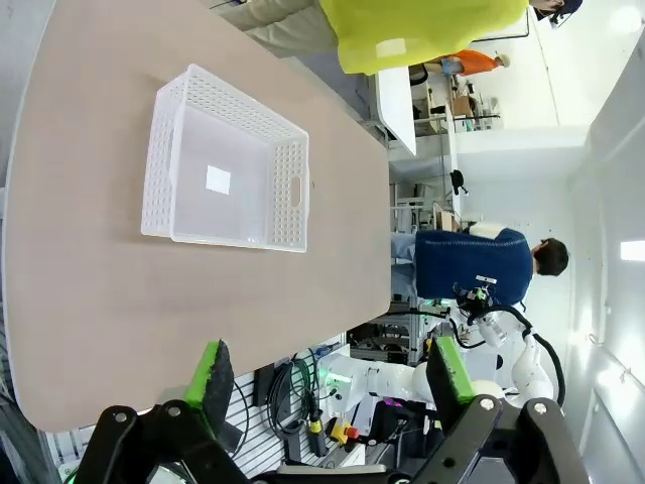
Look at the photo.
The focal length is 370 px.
How far does the camera sit from pixel (x=581, y=32)? (in metres)
Answer:
That's 3.30 m.
How far back from the lens is pixel (x=426, y=326)? (in metres)
Answer:
About 2.79 m from the camera.
From the camera's viewpoint, is pixel (x=536, y=93) closer in than pixel (x=301, y=424)? (yes/no)
Answer:
no
What's the camera's distance to pixel (x=143, y=132)? (in metres)
Answer:
About 0.41 m from the camera.
At what distance from the camera does pixel (x=472, y=84) appear? (in metres)
Answer:
Around 4.18 m.
